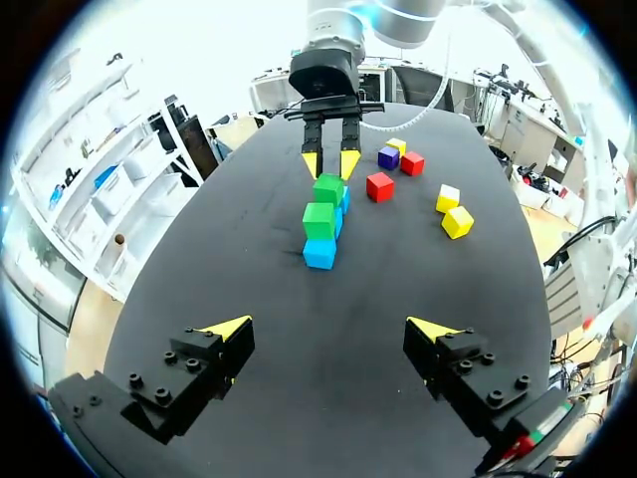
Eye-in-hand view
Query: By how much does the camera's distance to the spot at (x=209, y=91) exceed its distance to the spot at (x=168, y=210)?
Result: The spot at (x=209, y=91) is farther by 39.6 cm.
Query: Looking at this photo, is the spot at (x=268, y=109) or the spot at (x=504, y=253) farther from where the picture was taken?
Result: I think the spot at (x=268, y=109).
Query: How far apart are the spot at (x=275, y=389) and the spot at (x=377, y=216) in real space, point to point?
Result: Approximately 25.4 cm.
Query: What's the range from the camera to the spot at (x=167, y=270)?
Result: 27.7 cm, roughly.
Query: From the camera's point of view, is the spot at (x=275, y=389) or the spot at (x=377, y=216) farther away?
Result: Looks like the spot at (x=377, y=216).
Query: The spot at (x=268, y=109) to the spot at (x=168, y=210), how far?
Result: The distance is about 228.3 cm.
